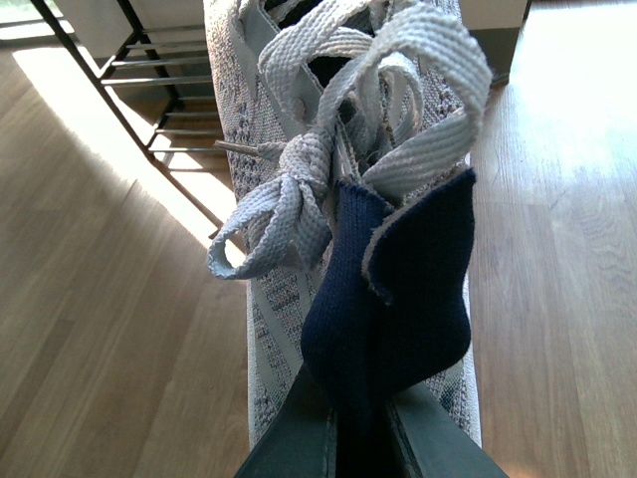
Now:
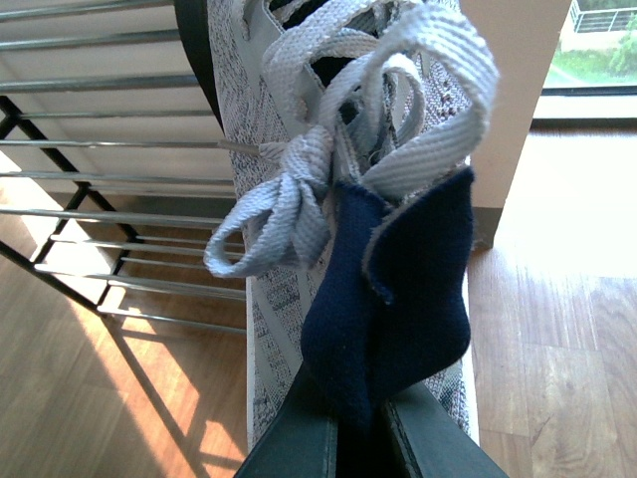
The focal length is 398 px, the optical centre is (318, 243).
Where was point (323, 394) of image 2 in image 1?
on the gripper
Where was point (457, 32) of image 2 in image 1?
moved
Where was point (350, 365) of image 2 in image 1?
on the gripper
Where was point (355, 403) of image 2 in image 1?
on the gripper
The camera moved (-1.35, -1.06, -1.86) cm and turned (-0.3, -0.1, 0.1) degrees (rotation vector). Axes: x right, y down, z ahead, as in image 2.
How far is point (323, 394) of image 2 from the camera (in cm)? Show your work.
In image 1: it moves with the camera, so can't triangulate
Depth ≈ 6.7 cm
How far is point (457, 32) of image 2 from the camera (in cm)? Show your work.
In image 1: it moved, so can't triangulate
Depth ≈ 7.2 cm
